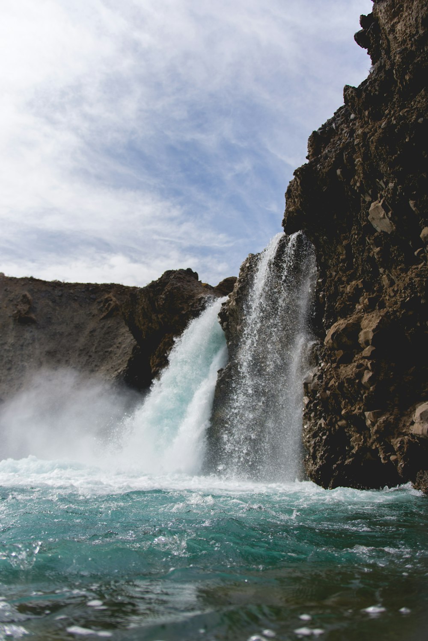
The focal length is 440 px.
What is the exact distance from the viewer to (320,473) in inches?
464

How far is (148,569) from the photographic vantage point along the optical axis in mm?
4398

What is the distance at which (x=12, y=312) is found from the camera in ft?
116

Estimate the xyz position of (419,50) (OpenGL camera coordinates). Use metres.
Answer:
(4.49, 5.91, -9.68)

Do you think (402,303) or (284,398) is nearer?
(402,303)

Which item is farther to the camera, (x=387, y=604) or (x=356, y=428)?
(x=356, y=428)

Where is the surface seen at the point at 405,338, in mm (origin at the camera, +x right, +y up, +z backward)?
(4320, -402, -10016)

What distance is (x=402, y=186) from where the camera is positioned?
9.97 m

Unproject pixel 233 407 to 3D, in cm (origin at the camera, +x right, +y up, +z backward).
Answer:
(70, -322, -1638)

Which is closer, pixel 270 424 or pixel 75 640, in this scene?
pixel 75 640

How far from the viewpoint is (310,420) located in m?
12.8

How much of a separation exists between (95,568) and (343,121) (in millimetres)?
12727

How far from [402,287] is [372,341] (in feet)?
4.56

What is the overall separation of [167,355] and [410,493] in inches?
627

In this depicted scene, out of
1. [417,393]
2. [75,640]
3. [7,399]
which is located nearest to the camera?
[75,640]

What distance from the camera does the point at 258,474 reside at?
14.3 metres

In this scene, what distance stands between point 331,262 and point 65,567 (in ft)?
35.7

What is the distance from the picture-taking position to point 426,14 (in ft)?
31.4

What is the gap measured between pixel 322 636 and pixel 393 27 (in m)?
12.6

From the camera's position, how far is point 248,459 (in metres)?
14.9

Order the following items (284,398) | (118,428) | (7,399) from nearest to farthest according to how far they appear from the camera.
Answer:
(284,398) → (118,428) → (7,399)

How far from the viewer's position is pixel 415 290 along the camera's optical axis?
9.75 m

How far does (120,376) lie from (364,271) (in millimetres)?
19620
